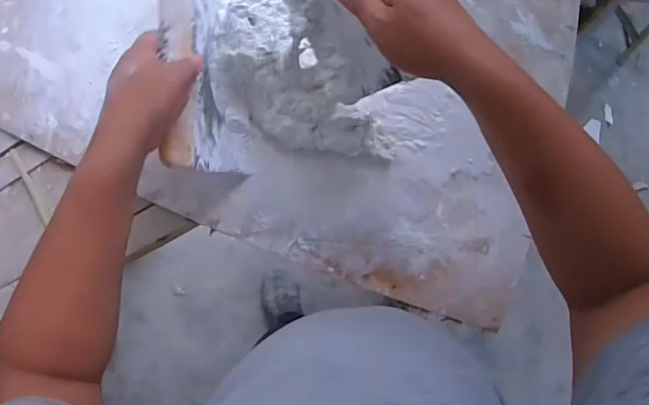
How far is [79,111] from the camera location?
52.0cm

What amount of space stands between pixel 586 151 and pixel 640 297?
4.63 inches

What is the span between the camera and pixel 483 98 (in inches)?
13.28

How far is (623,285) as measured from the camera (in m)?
0.326

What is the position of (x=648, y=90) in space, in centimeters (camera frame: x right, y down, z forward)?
(119.4, -32.2, 148.1)

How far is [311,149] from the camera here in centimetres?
51.9

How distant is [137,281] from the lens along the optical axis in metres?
1.364

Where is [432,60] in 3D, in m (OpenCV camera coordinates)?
(0.080, -0.098, 0.341)

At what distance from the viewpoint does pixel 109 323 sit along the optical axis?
380mm

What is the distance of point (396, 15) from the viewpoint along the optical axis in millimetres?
337

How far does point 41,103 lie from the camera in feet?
1.702

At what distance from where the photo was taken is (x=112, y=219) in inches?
14.44

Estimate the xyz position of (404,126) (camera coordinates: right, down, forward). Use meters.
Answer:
(0.088, -0.079, 0.530)
